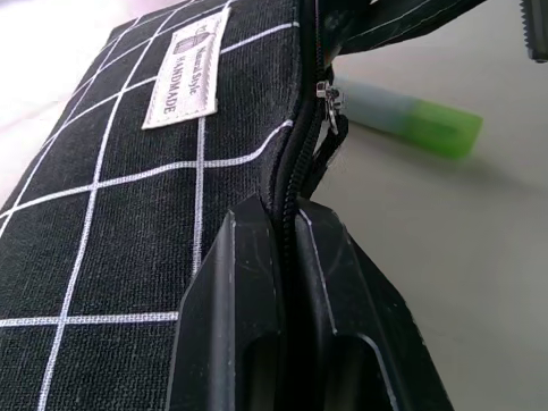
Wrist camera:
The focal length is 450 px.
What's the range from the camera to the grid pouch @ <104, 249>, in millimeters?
119 millimeters

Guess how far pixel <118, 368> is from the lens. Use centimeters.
9.7 centimeters

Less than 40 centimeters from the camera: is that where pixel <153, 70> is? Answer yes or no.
Yes

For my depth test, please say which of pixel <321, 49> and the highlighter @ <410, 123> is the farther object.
The highlighter @ <410, 123>

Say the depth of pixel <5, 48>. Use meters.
0.306 meters

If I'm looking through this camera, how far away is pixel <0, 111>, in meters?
0.245 meters

